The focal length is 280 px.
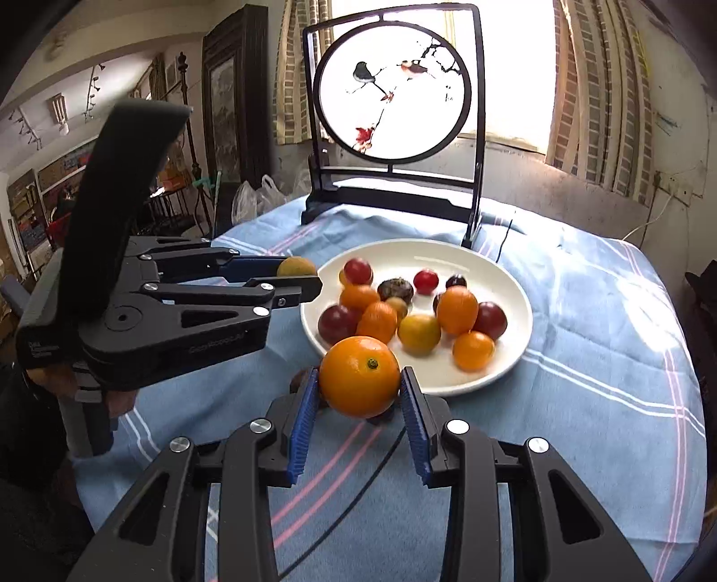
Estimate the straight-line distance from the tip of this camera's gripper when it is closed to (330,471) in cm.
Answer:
10.7

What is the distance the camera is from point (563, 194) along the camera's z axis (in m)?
0.804

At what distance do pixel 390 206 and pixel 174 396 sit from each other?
0.481 m

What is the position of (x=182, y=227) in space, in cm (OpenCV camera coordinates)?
(-188.2, -81.7, 239.5)

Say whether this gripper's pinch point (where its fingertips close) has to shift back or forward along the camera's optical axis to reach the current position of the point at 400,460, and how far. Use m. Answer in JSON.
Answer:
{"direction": "forward", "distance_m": 0.058}

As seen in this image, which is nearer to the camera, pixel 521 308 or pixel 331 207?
pixel 521 308

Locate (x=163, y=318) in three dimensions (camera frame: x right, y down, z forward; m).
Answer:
(-0.074, 0.005, 0.085)

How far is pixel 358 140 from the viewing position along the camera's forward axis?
465mm

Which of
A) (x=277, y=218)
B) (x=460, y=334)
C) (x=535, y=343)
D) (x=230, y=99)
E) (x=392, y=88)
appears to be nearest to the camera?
(x=460, y=334)

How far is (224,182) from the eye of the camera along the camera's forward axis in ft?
5.120

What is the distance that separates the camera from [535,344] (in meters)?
0.262

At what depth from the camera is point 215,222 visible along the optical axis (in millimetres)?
1709

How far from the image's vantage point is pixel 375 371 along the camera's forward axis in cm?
10.8

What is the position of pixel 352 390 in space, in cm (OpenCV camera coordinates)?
(-0.3, 3.4, 10.6)

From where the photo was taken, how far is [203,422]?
208 mm

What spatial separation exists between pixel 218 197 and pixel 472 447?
2.014m

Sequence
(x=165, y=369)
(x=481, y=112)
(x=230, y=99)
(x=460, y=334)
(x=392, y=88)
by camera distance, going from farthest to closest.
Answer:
(x=230, y=99), (x=392, y=88), (x=481, y=112), (x=460, y=334), (x=165, y=369)

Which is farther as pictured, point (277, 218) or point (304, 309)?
point (277, 218)

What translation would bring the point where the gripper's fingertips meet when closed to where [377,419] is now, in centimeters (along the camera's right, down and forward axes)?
(1.3, 6.0, 8.9)

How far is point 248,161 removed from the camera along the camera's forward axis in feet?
4.457

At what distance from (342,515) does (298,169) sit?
1.411m

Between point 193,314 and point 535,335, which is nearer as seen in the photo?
point 193,314

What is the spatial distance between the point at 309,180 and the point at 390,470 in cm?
127.2

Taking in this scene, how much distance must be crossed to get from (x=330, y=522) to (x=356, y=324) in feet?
0.587

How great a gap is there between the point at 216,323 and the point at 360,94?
0.504 m

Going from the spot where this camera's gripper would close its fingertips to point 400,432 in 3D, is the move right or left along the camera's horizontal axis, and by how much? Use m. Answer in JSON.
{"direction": "right", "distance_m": 0.031}

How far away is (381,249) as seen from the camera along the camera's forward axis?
386 millimetres
